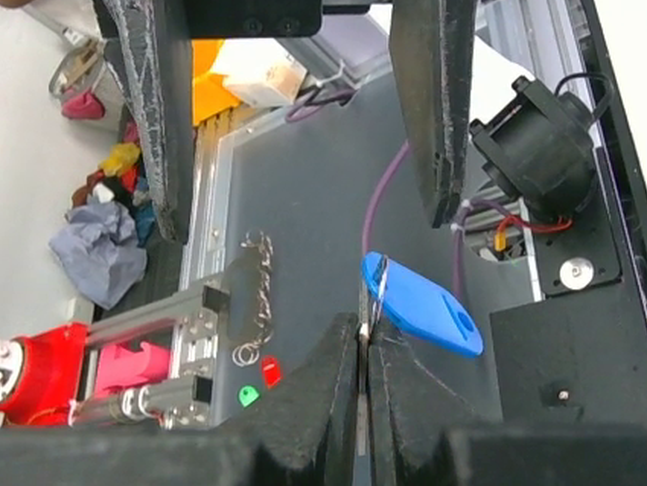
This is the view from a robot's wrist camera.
| point (401, 416) vs point (478, 34) closest | point (401, 416) |
| camera range to point (588, 168) | 50.0 cm |
| point (349, 261) distance to camera | 68.7 cm |
| closer to viewer point (93, 125) vs point (168, 387) | point (168, 387) |
| distance from camera to point (242, 174) | 88.2 cm |
| Euclidean distance point (588, 168) to point (93, 125) | 267.2 cm |
| point (168, 387) / point (401, 416) distance | 73.0 cm |
